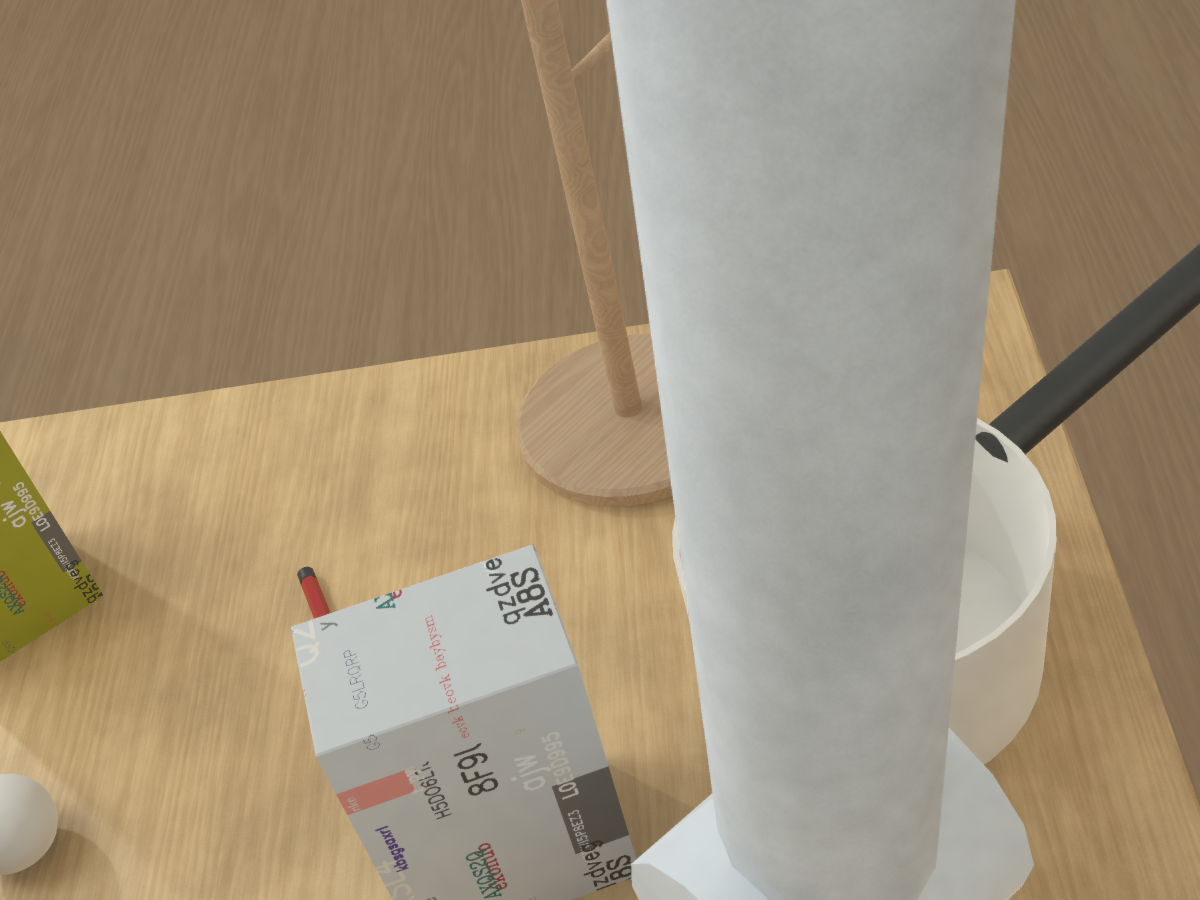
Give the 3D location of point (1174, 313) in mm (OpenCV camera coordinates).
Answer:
(274, -65, 734)

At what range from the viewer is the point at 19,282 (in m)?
2.25

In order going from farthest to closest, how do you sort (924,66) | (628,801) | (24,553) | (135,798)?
(24,553), (135,798), (628,801), (924,66)

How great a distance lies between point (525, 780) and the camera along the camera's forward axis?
2.040ft

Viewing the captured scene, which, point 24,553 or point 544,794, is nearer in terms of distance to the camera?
point 544,794

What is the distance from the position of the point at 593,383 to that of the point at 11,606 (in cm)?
34.7

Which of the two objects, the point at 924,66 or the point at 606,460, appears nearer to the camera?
the point at 924,66

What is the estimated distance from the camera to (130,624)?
856 mm

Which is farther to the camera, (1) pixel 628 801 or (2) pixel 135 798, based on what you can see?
(2) pixel 135 798

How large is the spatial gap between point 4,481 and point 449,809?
33.1cm

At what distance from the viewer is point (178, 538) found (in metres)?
0.90

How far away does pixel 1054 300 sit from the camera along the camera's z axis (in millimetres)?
1852

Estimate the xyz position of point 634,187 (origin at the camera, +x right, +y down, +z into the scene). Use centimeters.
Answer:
(0.7, -5.5, 32.5)

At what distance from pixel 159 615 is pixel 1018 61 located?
1.73m

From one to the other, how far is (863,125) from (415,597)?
1.266 feet

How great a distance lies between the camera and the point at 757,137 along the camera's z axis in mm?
278

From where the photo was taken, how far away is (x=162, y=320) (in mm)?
2130

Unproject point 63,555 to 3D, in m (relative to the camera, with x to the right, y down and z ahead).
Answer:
(-0.294, 0.058, 0.844)

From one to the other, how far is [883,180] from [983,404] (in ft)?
1.98

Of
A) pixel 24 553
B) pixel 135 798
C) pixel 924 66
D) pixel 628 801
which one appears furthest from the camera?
pixel 24 553

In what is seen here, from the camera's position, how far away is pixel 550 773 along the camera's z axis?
62.4 cm

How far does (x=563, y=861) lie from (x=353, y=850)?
0.12 meters

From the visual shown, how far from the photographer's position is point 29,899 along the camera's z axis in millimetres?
741
